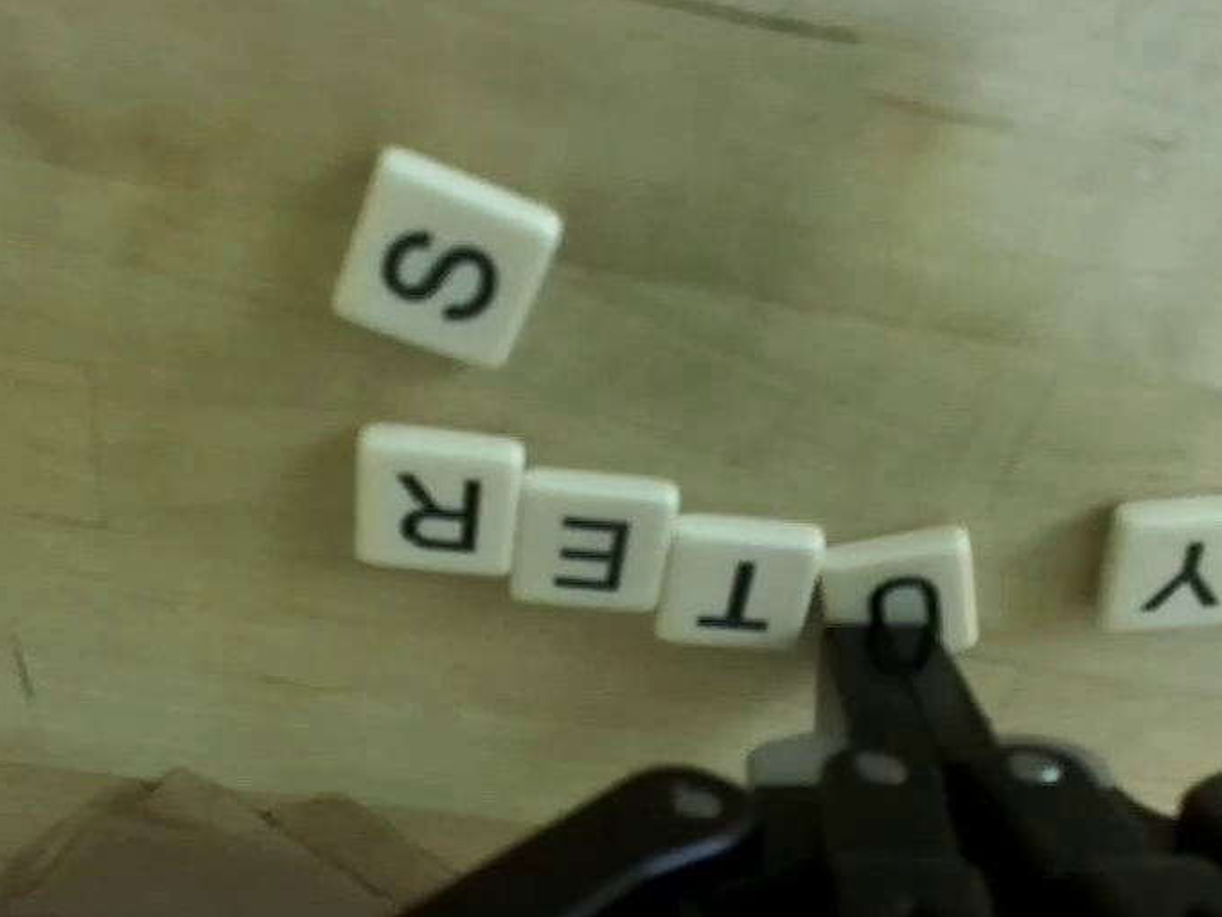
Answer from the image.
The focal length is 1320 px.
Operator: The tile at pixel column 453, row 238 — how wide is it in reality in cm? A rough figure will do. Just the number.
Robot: 2
